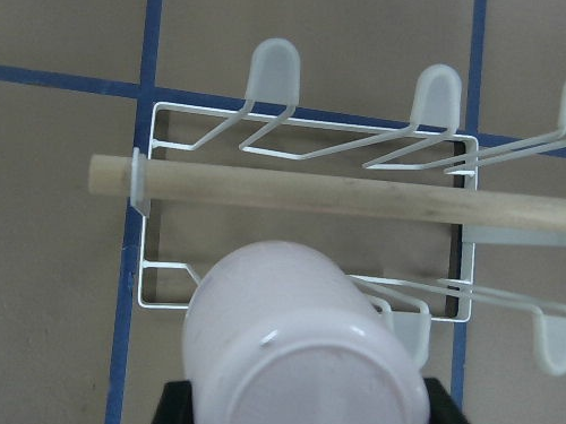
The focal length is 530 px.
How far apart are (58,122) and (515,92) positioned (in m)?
0.32

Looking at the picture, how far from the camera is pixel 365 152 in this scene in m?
0.37

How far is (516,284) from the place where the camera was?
39.0cm

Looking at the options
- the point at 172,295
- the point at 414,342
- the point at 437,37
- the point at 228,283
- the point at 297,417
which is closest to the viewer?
the point at 297,417

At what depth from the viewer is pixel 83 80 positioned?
0.34 m

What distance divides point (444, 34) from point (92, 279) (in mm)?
299

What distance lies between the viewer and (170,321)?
0.34 meters

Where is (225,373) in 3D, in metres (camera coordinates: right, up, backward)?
(-0.014, -0.039, -0.125)

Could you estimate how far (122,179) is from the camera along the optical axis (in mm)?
170

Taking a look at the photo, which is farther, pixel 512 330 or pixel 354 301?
pixel 512 330

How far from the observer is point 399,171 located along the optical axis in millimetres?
377

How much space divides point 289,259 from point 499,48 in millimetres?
306

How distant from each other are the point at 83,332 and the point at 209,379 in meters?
0.23

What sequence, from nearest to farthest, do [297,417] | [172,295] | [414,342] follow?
[297,417] < [414,342] < [172,295]

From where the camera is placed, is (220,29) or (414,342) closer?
(414,342)

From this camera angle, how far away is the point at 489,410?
383mm

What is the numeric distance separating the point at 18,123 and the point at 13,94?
0.75 inches

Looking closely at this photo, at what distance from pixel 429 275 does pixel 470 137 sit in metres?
0.10

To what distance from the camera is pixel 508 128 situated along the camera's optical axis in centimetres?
39.5

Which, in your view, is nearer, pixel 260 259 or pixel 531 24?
pixel 260 259

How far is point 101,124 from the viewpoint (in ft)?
1.10

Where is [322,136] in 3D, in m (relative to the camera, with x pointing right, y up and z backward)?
(0.027, 0.052, -0.366)

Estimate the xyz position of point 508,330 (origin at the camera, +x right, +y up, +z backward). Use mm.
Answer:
(163, -86, -388)
